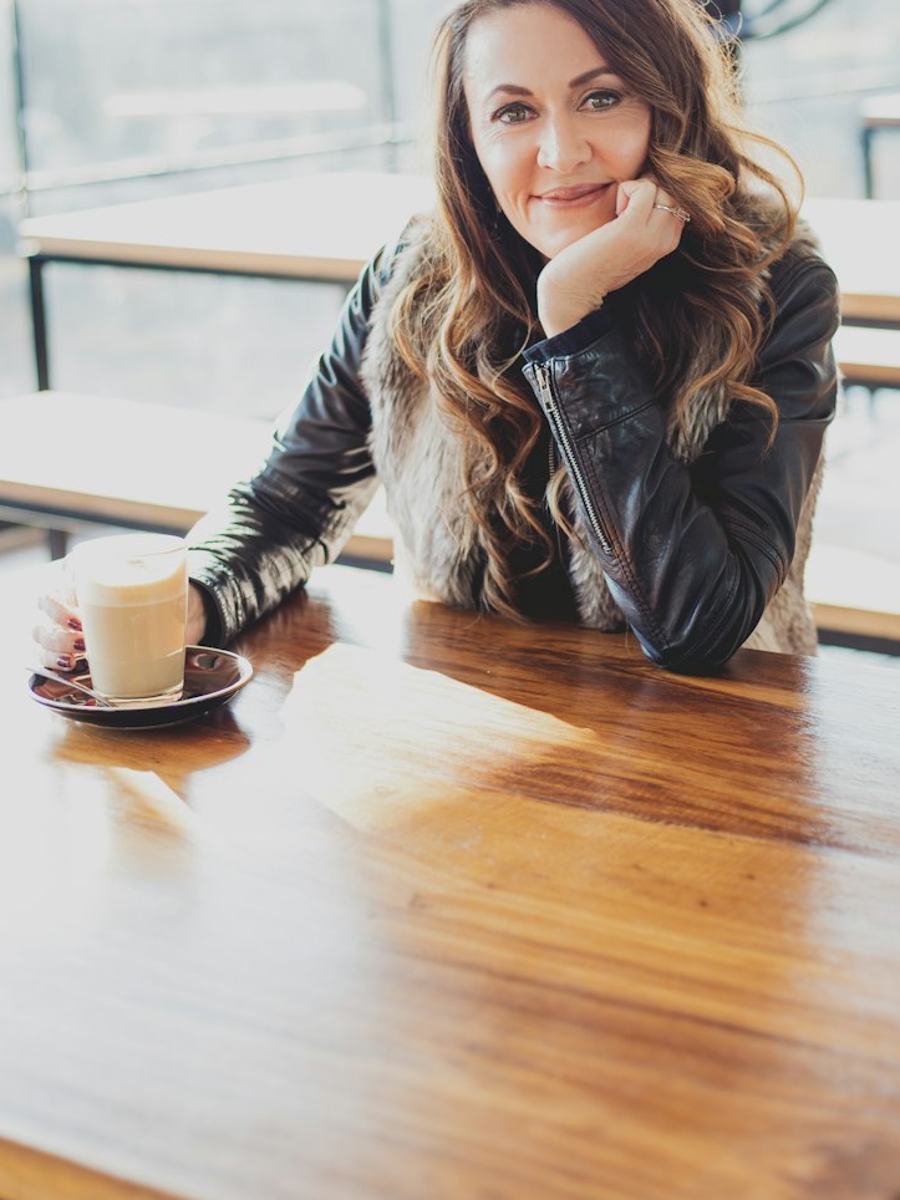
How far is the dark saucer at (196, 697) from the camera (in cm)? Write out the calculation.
Endpoints: (32, 697), (252, 676)
Real size ≈ 15.8 cm
Apparent size = √((252 - 32)² + (697 - 676)²) = 221 px
Focal length ≈ 1970 px
Depth = focal length · real size / apparent size = 1970 · 15.8 / 221 = 140.8 cm
